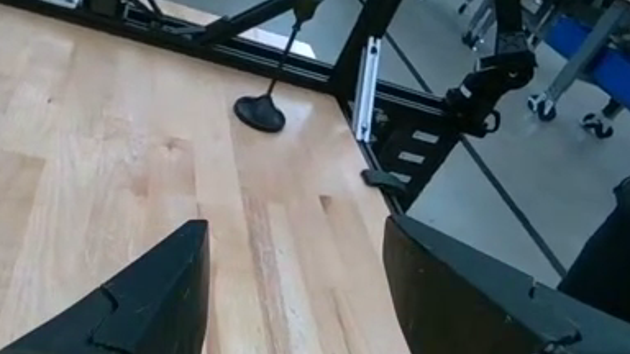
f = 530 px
Determine whether point (532,199) is positioned farther from the camera than point (71,248). (Y/N)
Y

How far is point (89,41) from me, looking through this camera (m)?
0.631 metres

please estimate depth for point (135,140)
Give it in m.
0.521 metres

Need depth of point (178,95) from the camera. Give it in m.
0.621 metres

Please report the distance between the lens and point (488,197). Give it in m.
2.875 metres

Work out how far point (388,163) is from the camera's viewpoint. Give it in m.
0.912 metres

